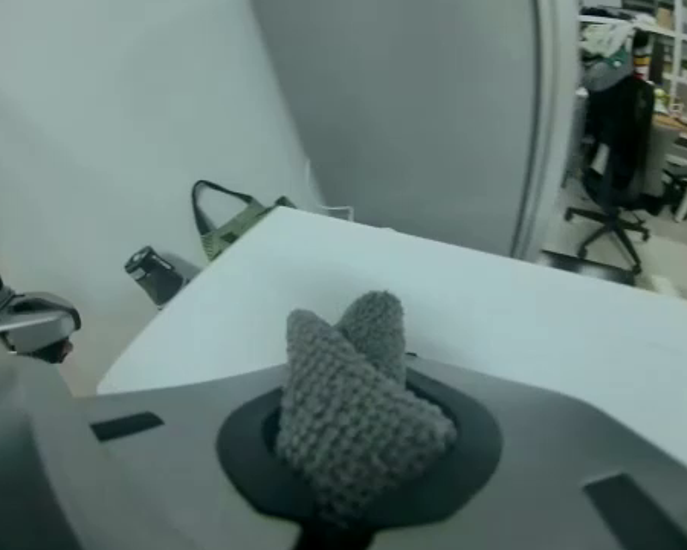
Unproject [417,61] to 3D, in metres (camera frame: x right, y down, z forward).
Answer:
(0.114, -0.340, 0.264)

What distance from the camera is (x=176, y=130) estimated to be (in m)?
0.394

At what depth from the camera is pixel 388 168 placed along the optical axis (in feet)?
1.538

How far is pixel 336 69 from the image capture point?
0.339 meters

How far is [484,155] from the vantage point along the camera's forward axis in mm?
331

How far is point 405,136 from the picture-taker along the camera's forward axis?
0.389m

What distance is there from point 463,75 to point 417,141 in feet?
0.493

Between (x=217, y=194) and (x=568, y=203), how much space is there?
1.999m

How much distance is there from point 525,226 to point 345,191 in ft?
1.462

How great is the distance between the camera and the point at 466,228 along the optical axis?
47.3 centimetres

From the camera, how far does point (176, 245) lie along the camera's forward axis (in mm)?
484

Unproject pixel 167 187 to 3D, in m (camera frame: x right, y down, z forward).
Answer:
(-0.399, -0.181, 0.429)

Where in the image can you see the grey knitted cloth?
(351, 385)

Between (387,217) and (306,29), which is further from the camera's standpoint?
(387,217)

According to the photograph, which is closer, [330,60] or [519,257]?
[330,60]

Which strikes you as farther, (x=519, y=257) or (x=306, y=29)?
(x=519, y=257)

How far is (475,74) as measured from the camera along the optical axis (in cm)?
23.6

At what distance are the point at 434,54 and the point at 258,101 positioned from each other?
1.496 ft
